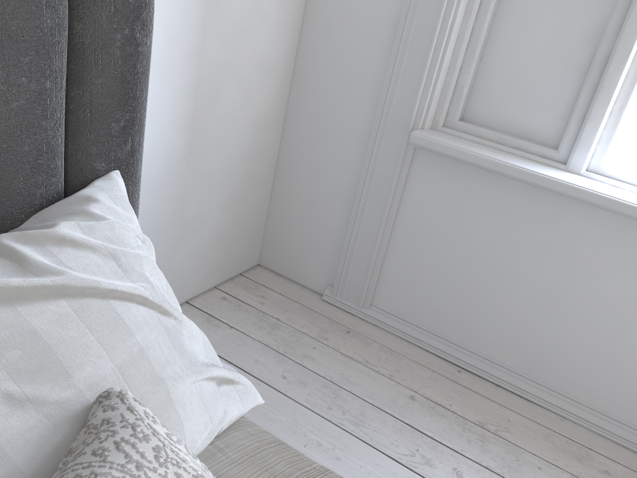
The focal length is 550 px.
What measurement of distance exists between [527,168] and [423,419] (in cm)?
89

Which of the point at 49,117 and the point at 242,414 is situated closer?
the point at 49,117

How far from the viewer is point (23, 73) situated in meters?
0.72

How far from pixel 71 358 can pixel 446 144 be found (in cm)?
151

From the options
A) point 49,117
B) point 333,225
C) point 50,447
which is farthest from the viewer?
point 333,225

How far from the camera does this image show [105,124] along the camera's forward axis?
0.87m

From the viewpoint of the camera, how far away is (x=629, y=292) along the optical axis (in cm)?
181

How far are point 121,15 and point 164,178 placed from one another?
1015mm

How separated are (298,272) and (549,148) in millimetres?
1149

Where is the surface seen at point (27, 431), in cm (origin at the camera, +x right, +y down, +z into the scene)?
(-32, 22, 62)

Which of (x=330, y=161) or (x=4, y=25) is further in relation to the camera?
(x=330, y=161)

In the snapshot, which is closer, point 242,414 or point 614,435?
point 242,414

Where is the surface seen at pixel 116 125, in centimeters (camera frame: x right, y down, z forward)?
(-33, -18, 89)

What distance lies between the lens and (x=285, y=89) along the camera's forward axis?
2.22m

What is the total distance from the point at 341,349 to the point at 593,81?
49.9 inches

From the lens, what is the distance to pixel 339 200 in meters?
2.27

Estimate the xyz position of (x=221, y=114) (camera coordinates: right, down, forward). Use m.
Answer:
(-0.34, -0.43, 1.93)

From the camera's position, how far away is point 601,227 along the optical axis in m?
1.80

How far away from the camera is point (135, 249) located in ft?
2.72

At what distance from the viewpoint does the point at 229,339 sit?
2.01 m

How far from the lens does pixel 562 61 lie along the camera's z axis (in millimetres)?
1870

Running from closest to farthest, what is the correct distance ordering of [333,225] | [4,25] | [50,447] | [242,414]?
[50,447]
[4,25]
[242,414]
[333,225]

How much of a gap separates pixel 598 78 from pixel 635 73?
4.1 inches
